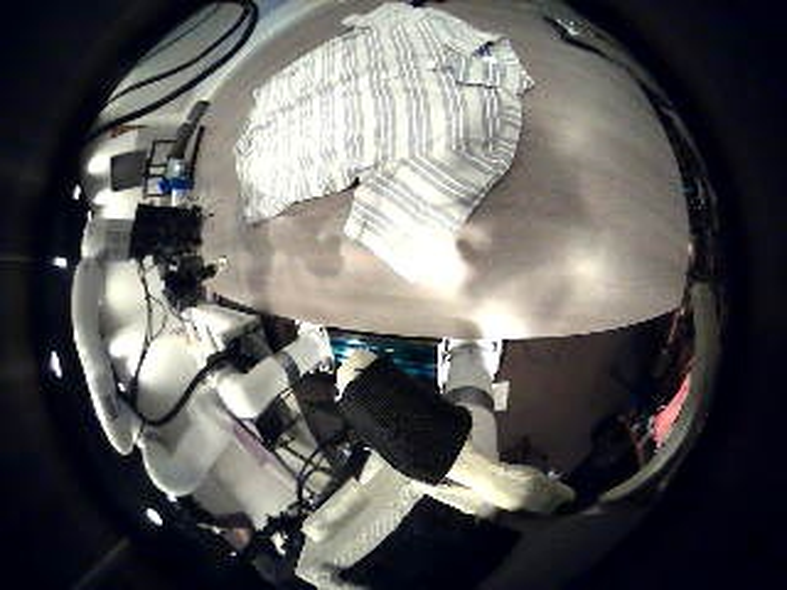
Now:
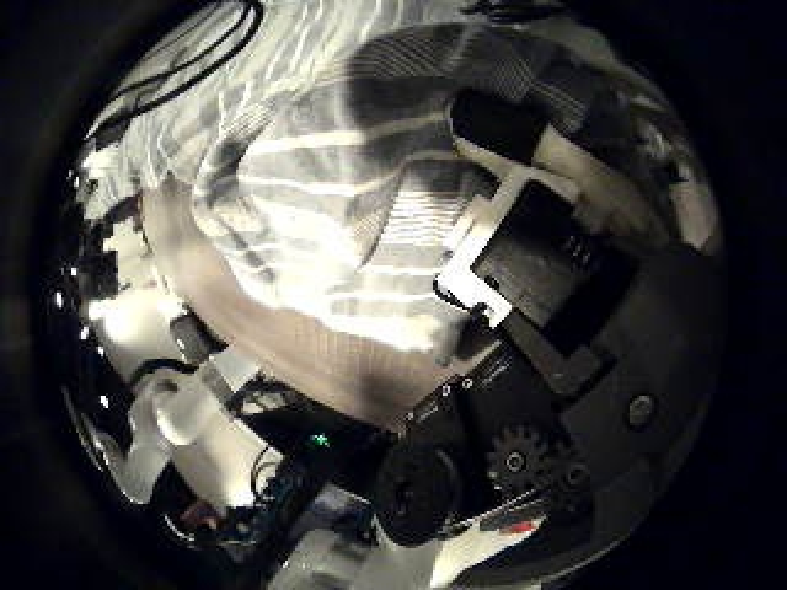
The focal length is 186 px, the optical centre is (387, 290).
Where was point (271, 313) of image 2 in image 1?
[369, 264]
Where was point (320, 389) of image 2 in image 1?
[394, 314]
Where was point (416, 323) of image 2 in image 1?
[443, 240]
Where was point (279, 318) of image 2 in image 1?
[374, 265]
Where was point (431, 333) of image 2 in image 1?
[449, 242]
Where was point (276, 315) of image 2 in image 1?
[373, 264]
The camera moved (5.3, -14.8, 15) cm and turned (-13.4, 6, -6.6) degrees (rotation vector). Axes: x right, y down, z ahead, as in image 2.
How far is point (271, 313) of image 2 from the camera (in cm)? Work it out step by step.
Same point in image 1: (369, 264)
Lens distortion: too large to triangulate
Estimated depth ≈ 15.6 cm
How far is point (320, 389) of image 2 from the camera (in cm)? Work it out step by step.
Same point in image 1: (394, 314)
Lens distortion: too large to triangulate
Estimated depth ≈ 18.8 cm
